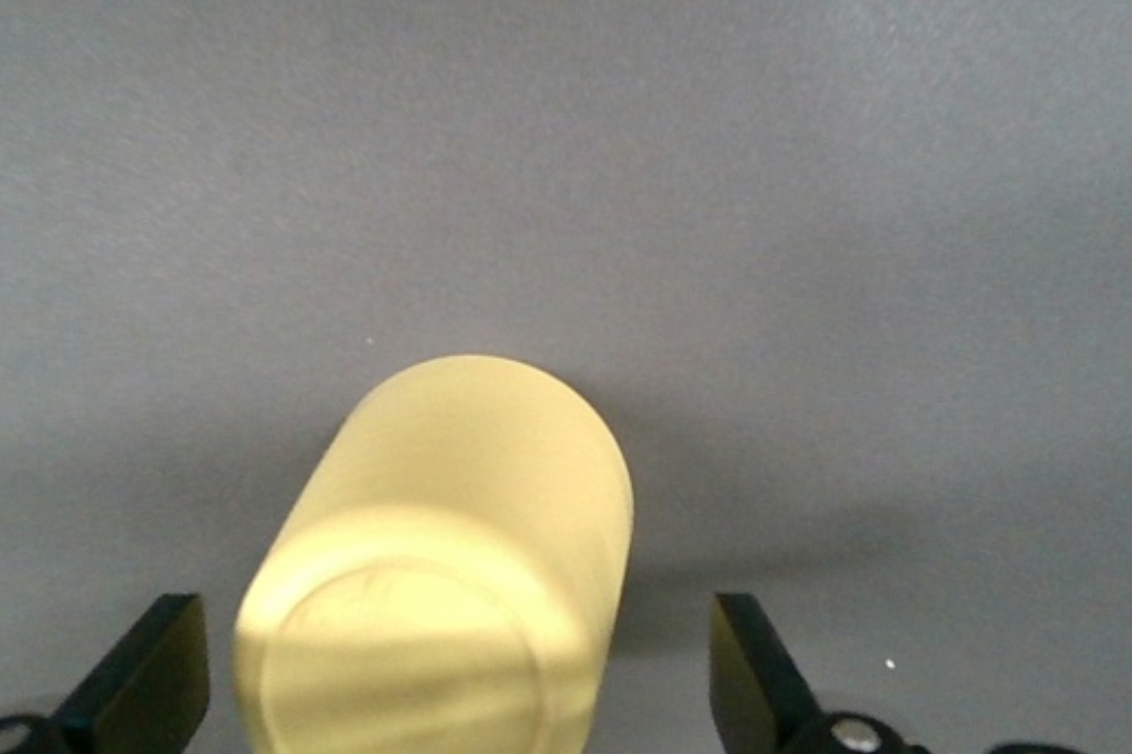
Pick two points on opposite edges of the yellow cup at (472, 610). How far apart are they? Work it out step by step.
Actual size ≈ 5.4 cm
Edge pixels: (266, 562), (608, 642)
Apparent size = sqrt((608 - 266)^2 + (642 - 562)^2) = 351 px
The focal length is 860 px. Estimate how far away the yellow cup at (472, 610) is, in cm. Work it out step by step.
Distance from the camera = focal length * actual size / apparent size = 860 * 5.4 / 351 = 13.2 cm
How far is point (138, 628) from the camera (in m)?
0.136
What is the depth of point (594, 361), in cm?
20.3
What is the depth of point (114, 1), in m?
0.200
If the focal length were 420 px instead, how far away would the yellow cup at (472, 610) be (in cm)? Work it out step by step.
Distance from the camera = focal length * actual size / apparent size = 420 * 5.4 / 351 = 6.5 cm
